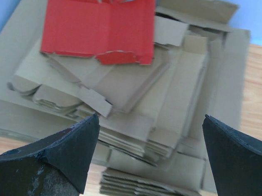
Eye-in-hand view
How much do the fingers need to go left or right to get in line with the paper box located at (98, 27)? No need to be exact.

11 cm to the left.

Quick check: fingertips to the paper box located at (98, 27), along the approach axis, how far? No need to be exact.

27 cm.

